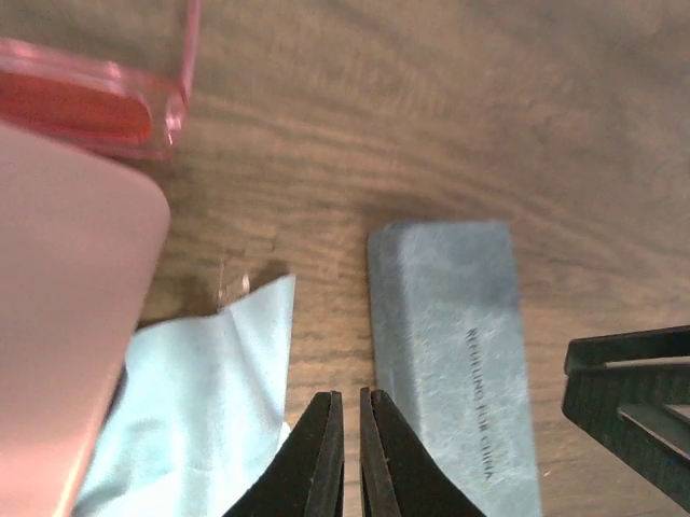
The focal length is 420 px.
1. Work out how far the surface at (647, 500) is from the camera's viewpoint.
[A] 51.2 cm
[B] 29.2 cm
B
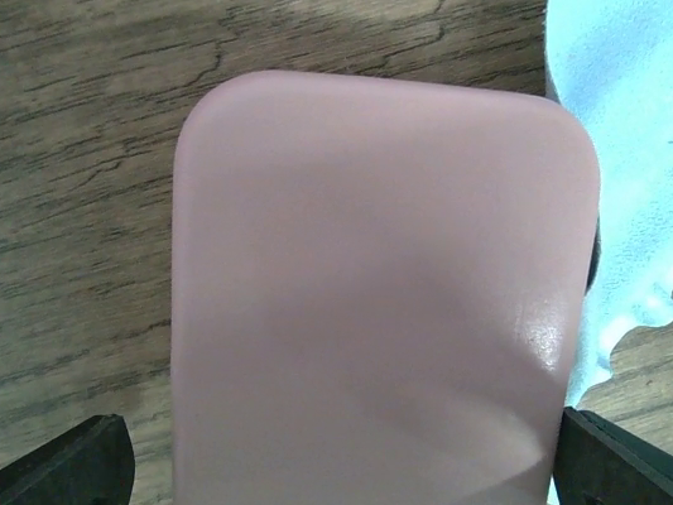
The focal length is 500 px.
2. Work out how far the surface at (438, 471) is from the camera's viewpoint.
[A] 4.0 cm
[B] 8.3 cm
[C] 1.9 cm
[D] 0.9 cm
B
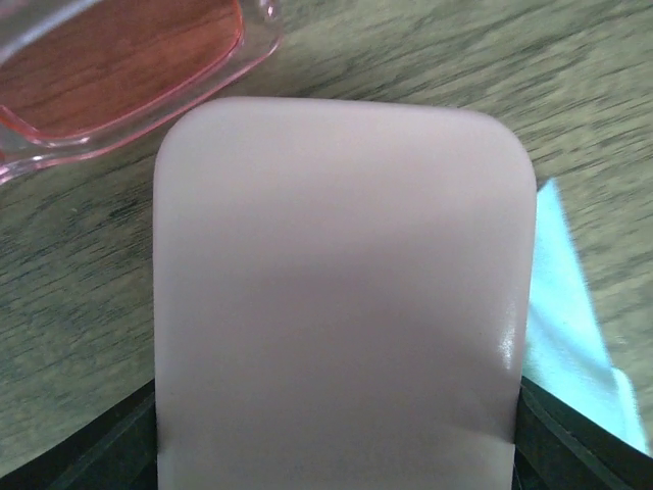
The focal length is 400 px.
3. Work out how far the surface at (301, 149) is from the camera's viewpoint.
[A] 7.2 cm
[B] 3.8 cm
A
